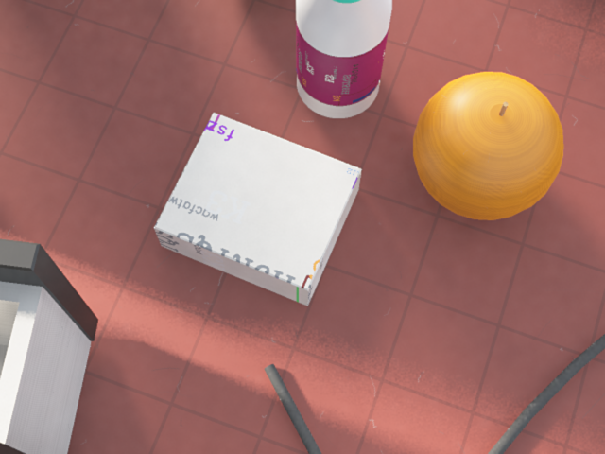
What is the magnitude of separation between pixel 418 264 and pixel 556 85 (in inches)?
5.62

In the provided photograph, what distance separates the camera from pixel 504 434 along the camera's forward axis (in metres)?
0.47

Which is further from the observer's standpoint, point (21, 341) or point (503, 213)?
point (503, 213)

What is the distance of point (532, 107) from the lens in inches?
18.03

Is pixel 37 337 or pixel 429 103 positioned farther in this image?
pixel 429 103

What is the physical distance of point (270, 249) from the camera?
1.553 ft

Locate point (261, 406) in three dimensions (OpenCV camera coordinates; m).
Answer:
(-0.021, 0.093, 0.474)

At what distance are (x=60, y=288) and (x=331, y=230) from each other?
14.5 centimetres

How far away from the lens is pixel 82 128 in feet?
1.74

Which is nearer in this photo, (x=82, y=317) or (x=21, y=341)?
(x=21, y=341)

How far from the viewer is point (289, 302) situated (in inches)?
19.44

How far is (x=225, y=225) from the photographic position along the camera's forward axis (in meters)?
0.48

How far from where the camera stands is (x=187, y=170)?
1.606 ft

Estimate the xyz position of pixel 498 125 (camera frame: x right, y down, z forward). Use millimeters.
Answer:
(97, -50, 451)

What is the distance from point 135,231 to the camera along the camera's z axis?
508 mm

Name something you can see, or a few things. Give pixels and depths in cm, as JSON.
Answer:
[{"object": "box", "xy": [259, 208], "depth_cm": 48.2}]

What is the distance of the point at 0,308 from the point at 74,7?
236 millimetres

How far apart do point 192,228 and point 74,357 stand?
89mm
